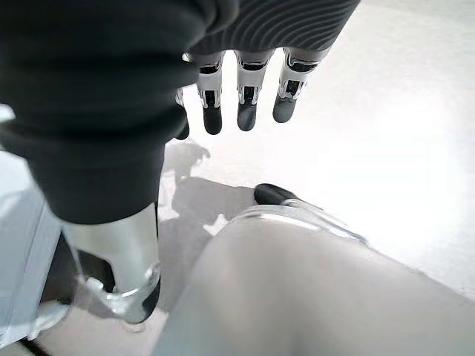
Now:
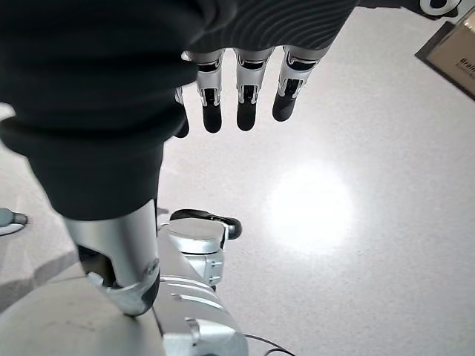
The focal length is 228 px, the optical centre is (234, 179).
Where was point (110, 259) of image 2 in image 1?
on the gripper
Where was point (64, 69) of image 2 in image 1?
on the gripper
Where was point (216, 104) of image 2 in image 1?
on the gripper
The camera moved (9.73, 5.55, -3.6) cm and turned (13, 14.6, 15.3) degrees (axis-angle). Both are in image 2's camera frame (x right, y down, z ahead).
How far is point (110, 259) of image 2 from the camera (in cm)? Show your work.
Match in image 1: it moves with the camera, so can't triangulate
Estimated depth ~ 6.8 cm
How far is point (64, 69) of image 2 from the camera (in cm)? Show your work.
Match in image 1: it moves with the camera, so can't triangulate
Estimated depth ~ 4.5 cm
